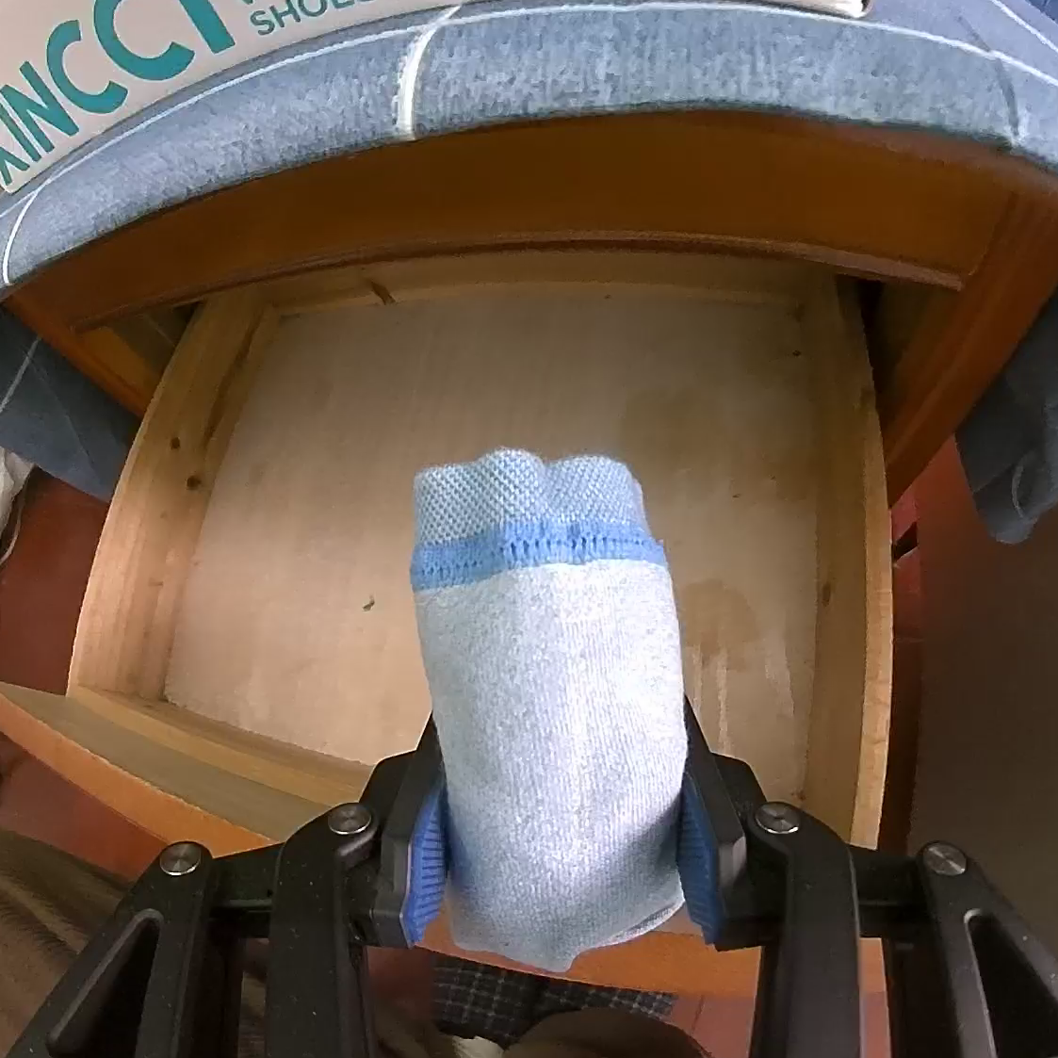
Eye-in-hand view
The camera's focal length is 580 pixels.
Query: Which way should the camera pan to push the open wooden drawer at pixel (x=336, y=526) out of the frame as quickly as possible: left or right?
Result: Right.
Query: If this photo were cut into a left photo and a right photo, which one, right or left, would the open wooden drawer at pixel (x=336, y=526) mostly fit into?
Result: Left.
